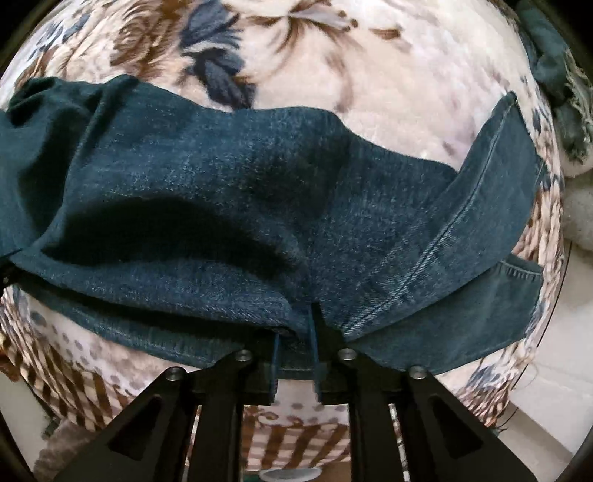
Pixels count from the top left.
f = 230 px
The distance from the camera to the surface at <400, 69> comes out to 0.117 m.
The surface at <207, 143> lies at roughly 0.090 m from the camera.
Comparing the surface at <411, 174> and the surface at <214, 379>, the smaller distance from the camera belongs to the surface at <214, 379>.
